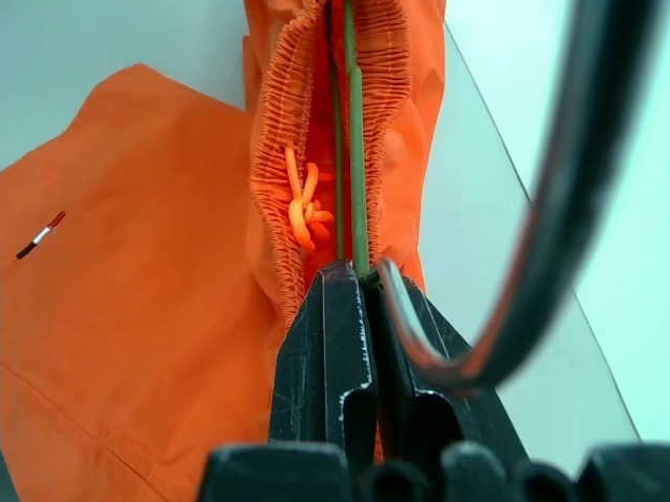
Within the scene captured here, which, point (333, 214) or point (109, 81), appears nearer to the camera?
point (333, 214)

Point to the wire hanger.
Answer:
[357, 178]

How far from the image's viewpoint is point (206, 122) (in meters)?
0.29

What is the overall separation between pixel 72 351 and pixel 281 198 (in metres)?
0.17

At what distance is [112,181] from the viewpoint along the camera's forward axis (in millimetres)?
263

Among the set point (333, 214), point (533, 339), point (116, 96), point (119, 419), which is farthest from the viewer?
point (116, 96)

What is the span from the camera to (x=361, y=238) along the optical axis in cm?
9.6

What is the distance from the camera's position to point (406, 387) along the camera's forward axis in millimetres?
62

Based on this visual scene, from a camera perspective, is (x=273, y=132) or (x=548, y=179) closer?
(x=548, y=179)

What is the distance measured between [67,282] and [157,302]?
54mm

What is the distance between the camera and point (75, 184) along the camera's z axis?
259mm

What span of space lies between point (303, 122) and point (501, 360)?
9.4cm

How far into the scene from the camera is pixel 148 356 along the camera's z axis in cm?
22.2

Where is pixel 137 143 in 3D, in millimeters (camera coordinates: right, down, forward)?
(-132, -72, 275)

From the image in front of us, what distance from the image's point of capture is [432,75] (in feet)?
0.68

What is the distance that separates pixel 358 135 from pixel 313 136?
1.03 inches

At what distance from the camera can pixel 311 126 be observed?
0.14 meters

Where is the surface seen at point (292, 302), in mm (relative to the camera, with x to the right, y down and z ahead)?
(-12, 14, 116)
